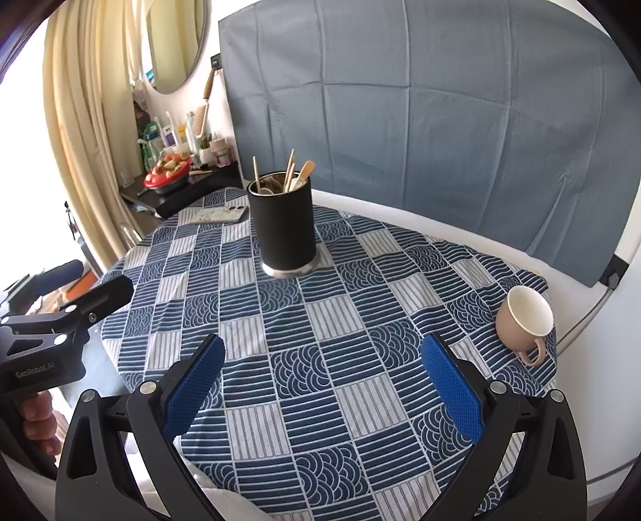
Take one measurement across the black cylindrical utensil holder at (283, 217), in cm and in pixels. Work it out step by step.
Real size ≈ 19.5 cm
Edge pixels: (277, 172), (287, 277)
Size in the image = √((287 - 277)² + (277 - 172)²) = 105 px
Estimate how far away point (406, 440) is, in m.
0.228
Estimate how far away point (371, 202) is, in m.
0.620
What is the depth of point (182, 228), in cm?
61.5
